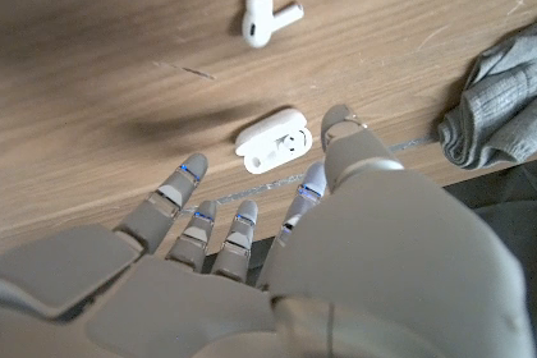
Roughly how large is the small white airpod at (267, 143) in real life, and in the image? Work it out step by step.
True size ≈ 5.8 cm
Edges: (243, 156), (306, 125)
Size in the image = √((306 − 243)² + (156 − 125)²) = 70 px
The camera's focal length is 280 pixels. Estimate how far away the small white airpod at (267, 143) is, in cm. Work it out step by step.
Depth = focal length × true size ÷ size in the image = 280 × 5.8 ÷ 70 = 23.2 cm
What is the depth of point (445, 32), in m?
0.194
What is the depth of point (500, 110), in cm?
24.9
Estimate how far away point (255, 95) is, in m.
0.202
